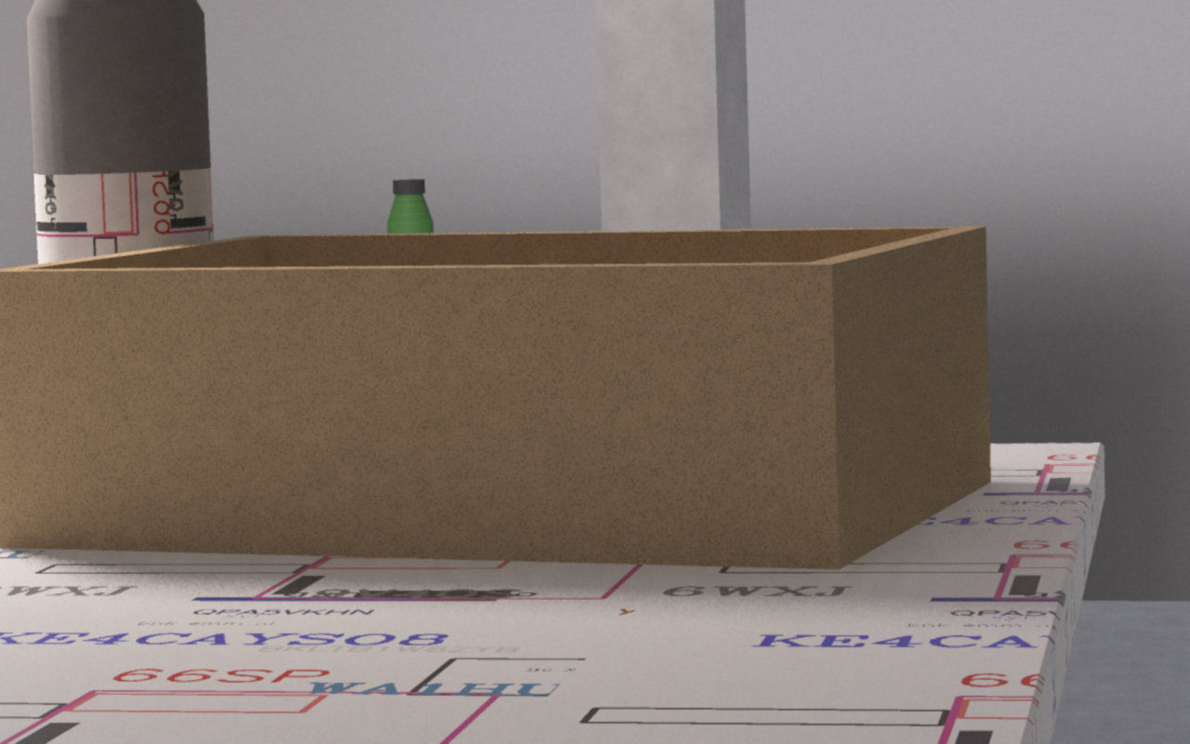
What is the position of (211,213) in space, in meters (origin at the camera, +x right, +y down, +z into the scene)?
(-0.193, -0.080, 1.590)

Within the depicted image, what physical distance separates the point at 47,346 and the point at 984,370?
0.431 meters

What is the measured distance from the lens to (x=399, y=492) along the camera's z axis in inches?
51.32

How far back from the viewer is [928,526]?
134.8cm

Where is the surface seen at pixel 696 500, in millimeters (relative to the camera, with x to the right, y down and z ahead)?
(41, 51, 1259)

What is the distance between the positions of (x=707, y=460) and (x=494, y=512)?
0.095 m

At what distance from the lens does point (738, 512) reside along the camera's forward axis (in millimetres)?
1253

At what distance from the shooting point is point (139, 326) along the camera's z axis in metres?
1.338

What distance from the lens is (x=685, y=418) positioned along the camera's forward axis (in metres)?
1.257

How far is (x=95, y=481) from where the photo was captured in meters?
1.353

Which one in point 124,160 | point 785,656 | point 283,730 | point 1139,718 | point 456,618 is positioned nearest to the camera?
point 283,730

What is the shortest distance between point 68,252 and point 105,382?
0.743 ft

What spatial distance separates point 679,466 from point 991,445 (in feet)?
1.323

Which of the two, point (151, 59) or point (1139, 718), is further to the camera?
point (1139, 718)

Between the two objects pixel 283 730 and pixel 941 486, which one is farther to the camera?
pixel 941 486

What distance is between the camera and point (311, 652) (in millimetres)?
1098

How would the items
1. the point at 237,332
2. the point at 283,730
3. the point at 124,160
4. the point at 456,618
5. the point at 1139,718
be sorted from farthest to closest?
the point at 1139,718 > the point at 124,160 > the point at 237,332 > the point at 456,618 > the point at 283,730

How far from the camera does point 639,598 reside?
118.9 cm

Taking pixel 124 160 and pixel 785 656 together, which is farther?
pixel 124 160

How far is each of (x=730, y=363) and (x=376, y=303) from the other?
0.505 ft

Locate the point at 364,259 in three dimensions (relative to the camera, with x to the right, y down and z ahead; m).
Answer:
(-0.114, -0.056, 1.570)

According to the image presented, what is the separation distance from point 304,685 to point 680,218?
226.8 centimetres

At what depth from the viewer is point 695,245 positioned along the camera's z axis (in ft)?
4.951
